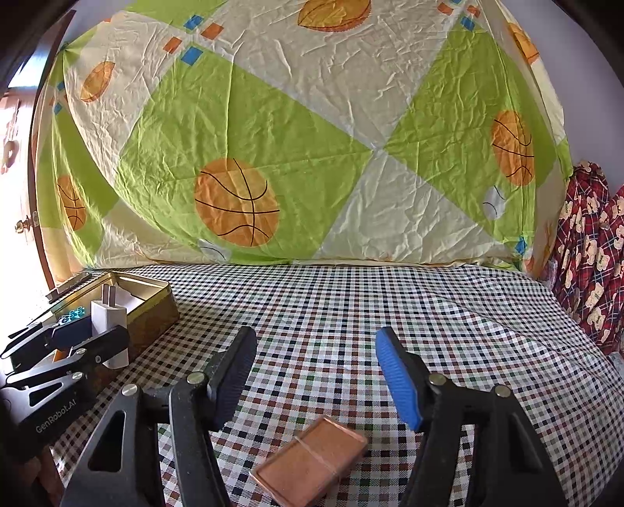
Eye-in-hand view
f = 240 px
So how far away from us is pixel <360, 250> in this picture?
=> 41.5 centimetres
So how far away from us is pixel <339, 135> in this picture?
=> 33.5 centimetres
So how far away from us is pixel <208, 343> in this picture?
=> 25.2 centimetres
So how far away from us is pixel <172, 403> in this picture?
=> 5.5 centimetres
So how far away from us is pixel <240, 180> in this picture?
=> 36.5 centimetres
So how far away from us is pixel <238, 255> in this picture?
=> 43.4 centimetres
